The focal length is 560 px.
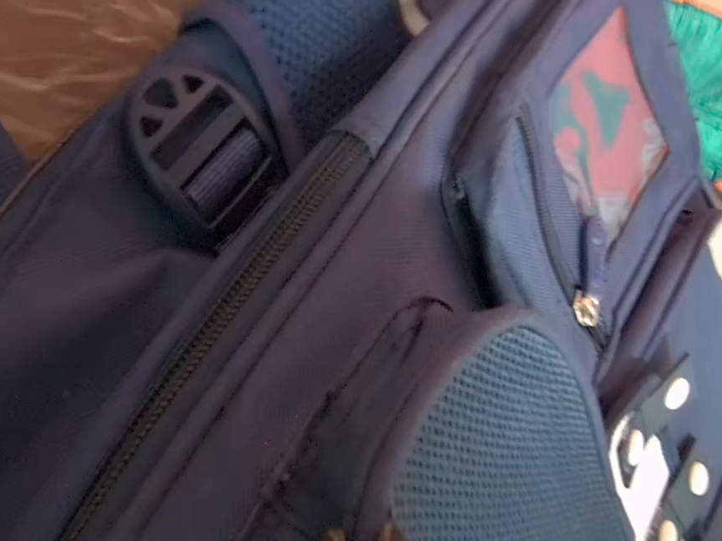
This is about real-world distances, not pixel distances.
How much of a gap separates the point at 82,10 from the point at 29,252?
0.073 metres

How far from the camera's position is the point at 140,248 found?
13.1 centimetres

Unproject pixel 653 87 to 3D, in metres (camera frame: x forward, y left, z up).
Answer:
(0.243, -0.128, 0.076)

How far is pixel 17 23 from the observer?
142mm

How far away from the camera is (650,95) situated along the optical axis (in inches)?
9.53

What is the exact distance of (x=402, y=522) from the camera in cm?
10.3

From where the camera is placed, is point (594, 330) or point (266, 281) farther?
point (594, 330)

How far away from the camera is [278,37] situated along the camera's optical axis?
0.144m

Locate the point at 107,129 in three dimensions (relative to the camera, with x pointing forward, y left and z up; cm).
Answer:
(12.8, 5.9, 3.1)

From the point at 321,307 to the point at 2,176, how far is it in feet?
0.294

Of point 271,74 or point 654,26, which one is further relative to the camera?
point 654,26

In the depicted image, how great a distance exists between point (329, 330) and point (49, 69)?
10.4 cm

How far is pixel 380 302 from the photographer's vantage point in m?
0.123

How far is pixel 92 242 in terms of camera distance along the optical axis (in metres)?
0.126

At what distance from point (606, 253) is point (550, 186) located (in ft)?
0.179

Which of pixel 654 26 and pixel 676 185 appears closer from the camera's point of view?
pixel 654 26

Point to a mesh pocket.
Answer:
[510, 490]

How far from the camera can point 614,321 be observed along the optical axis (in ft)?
0.726
